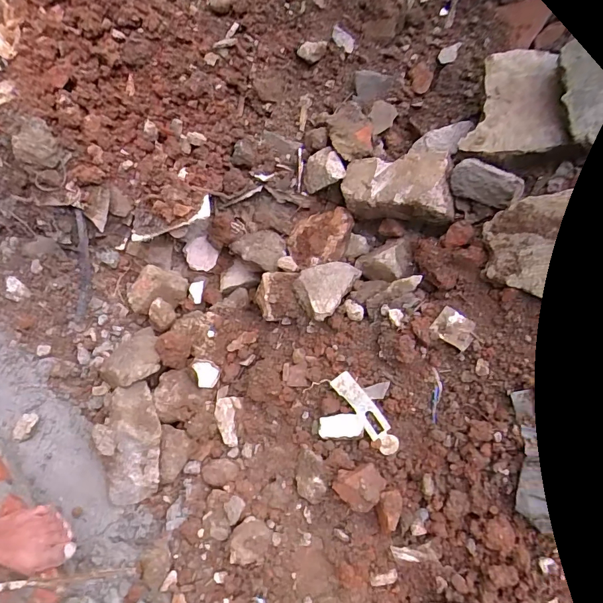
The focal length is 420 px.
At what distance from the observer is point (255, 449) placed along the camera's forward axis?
82.1 centimetres

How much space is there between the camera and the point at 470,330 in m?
0.713

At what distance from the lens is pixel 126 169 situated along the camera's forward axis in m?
0.944

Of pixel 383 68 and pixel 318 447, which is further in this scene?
pixel 383 68

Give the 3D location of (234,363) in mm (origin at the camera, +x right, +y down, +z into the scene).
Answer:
(-141, 130, 893)

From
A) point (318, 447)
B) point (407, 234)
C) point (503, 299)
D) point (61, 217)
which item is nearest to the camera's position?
point (503, 299)

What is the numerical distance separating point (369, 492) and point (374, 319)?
0.293 m

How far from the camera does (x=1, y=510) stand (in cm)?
71.9

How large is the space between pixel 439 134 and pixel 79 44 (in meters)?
0.771

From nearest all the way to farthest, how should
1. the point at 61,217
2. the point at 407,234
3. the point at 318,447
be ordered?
the point at 318,447
the point at 407,234
the point at 61,217

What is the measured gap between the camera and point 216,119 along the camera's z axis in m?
0.935

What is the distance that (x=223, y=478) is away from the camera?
79.6cm

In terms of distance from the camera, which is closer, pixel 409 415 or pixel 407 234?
pixel 409 415

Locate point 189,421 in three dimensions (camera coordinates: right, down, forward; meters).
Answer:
(-0.217, 0.234, 0.826)

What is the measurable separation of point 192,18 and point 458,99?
56.6 centimetres

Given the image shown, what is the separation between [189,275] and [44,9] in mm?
655

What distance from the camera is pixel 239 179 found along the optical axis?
940mm

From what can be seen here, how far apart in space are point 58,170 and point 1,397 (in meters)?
0.496

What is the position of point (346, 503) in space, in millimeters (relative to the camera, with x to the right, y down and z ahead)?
(74, 337, 707)

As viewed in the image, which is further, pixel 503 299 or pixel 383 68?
pixel 383 68

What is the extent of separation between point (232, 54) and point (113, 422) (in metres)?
0.777

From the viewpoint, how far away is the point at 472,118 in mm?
784

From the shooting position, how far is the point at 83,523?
780mm
